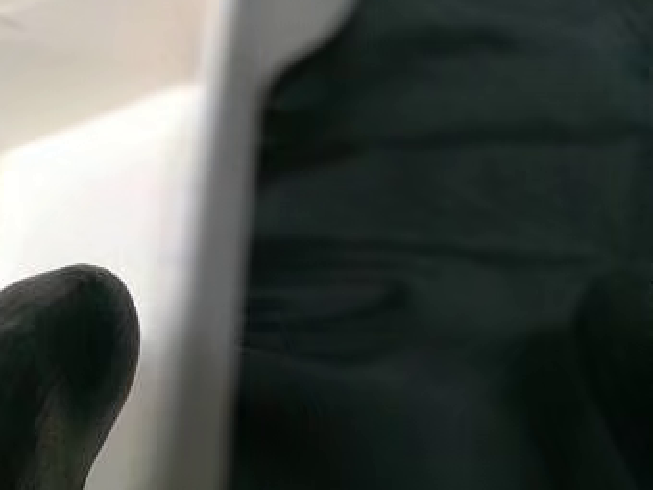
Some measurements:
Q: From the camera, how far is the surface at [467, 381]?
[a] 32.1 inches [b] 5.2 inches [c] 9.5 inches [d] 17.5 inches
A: b
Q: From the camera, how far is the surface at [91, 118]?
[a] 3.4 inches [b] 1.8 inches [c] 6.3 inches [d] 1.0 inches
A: c
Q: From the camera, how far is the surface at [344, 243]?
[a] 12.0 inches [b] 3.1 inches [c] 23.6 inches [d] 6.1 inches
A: d
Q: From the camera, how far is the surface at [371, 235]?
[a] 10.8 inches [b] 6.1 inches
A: b
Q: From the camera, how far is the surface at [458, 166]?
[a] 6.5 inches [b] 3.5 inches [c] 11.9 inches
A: a
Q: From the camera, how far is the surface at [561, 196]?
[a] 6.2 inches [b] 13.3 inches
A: a
